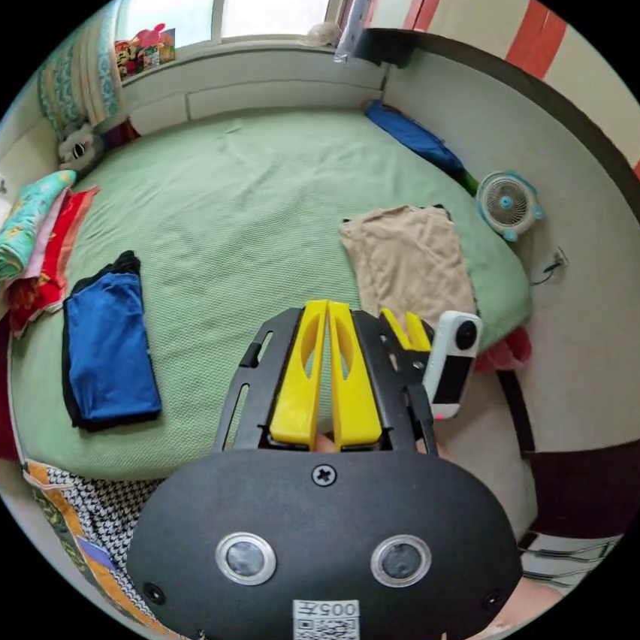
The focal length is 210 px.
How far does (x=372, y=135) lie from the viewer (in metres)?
0.842

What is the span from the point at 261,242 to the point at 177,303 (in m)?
0.247

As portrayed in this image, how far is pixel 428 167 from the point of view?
2.551ft

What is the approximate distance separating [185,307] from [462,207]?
1.039 m

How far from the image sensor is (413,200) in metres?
0.641

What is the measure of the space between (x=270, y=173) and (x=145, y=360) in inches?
26.22

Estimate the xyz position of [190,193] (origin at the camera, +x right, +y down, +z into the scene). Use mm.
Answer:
(-425, -407, 534)

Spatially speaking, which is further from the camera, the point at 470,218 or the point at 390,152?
the point at 390,152

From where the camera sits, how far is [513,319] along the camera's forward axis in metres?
0.554

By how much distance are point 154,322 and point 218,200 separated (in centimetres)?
40.1

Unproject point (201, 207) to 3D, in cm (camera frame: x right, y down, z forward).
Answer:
(-35.3, -32.9, 51.4)

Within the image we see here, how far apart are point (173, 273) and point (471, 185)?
1.338 meters

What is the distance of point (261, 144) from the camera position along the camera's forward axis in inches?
27.26

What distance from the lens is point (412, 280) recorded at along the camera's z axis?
402 millimetres

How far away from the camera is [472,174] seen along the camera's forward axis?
2.536 feet

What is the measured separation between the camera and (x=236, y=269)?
46.4cm

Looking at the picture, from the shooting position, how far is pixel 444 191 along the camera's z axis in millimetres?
712

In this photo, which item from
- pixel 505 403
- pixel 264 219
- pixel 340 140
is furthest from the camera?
pixel 505 403

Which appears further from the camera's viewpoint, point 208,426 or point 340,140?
point 340,140

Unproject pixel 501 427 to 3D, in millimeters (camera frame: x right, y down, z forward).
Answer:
(1086, 661, 878)

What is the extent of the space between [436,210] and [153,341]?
731mm

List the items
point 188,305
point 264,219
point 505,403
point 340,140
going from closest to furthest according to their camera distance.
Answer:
point 188,305
point 264,219
point 340,140
point 505,403

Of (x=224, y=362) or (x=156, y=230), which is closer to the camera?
(x=224, y=362)
